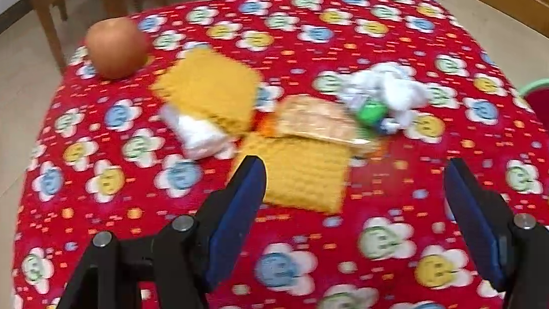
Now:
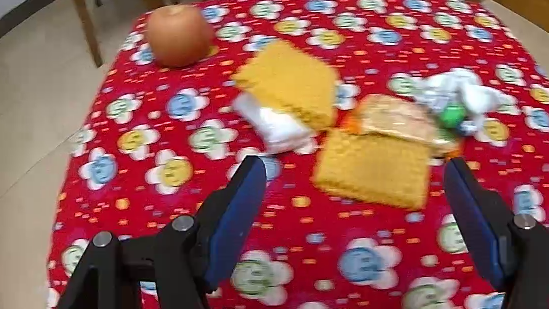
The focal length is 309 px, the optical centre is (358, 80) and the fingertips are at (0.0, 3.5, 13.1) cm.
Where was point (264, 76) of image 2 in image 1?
[183, 84]
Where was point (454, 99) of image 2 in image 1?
[374, 96]
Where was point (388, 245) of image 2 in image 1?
[304, 250]
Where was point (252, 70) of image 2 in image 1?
[171, 78]
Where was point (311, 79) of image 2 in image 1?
[229, 84]
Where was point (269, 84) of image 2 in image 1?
[187, 92]
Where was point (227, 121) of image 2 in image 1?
[156, 129]
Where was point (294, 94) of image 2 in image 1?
[209, 100]
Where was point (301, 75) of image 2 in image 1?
[219, 81]
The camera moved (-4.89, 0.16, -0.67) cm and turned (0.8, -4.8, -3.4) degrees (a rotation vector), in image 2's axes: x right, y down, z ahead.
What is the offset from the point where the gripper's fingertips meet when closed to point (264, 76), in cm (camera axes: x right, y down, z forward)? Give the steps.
In image 1: (183, 84)
Lens distortion: too large to triangulate
Depth ≈ 23.5 cm
Right of the camera ≈ -7.4 cm
Down from the camera ≈ -0.3 cm
Offset = (right, down, depth) - fingertips = (-7.4, -0.3, 23.5) - (0.0, 3.5, 13.1) = (-7.4, -3.8, 10.4) cm
Between the fingers? no
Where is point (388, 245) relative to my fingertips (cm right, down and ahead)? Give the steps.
In image 1: (304, 250)
Lens distortion: too large to triangulate
Depth ≈ 19.1 cm
Right of the camera ≈ 2.1 cm
Down from the camera ≈ 11.4 cm
Offset = (right, down, depth) - fingertips = (2.1, 11.4, 19.1) - (0.0, 3.5, 13.1) = (2.1, 7.9, 6.0) cm
Between the fingers? no
